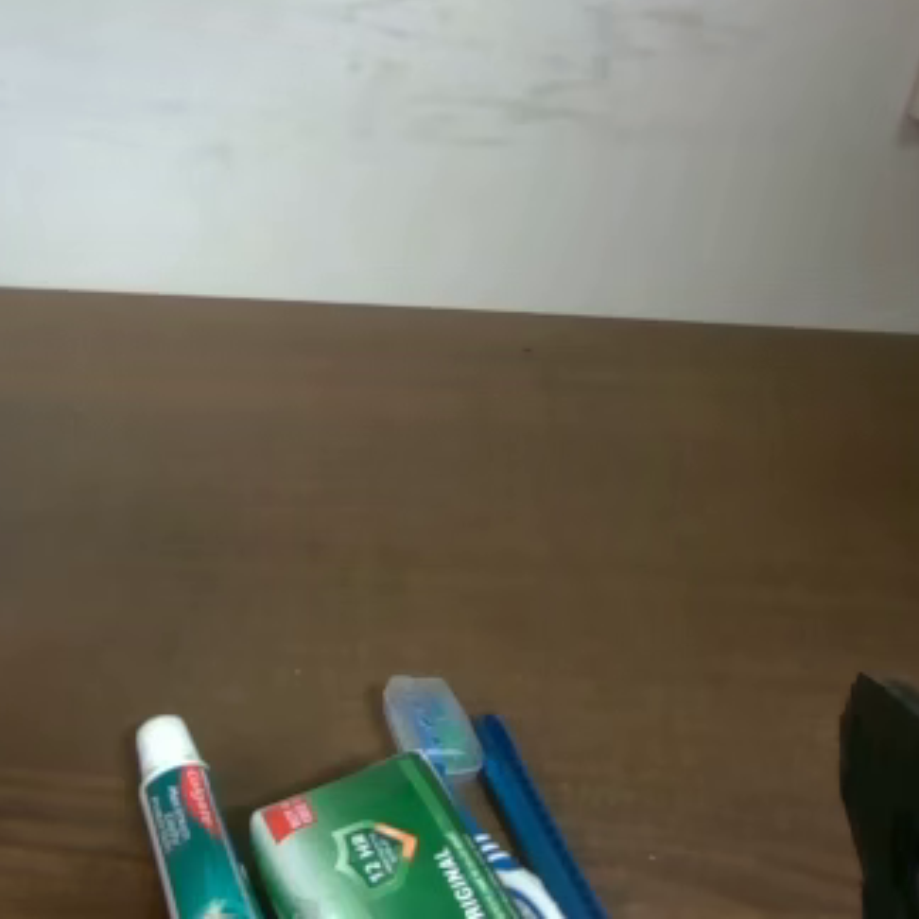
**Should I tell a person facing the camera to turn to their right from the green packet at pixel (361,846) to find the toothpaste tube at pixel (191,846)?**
Yes.

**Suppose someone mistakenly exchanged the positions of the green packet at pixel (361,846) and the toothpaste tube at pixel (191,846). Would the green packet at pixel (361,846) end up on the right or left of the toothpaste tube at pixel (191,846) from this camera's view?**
Left.

